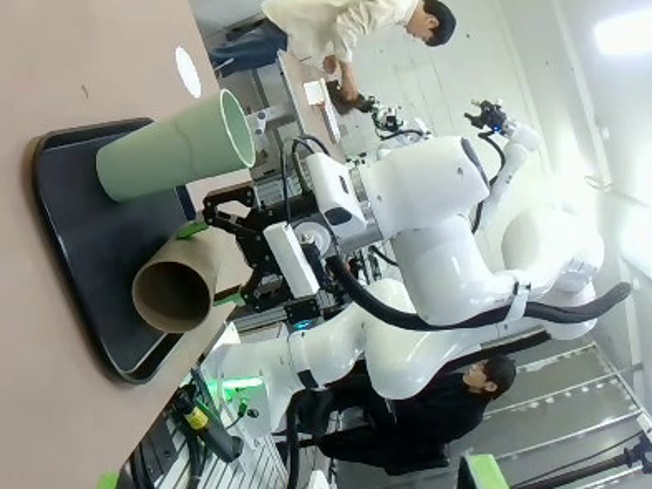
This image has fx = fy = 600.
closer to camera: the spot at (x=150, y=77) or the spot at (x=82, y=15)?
the spot at (x=82, y=15)

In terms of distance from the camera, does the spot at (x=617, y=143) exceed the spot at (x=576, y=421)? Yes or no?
no

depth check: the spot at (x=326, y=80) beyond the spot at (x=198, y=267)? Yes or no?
yes

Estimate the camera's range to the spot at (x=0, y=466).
approx. 14.1 inches

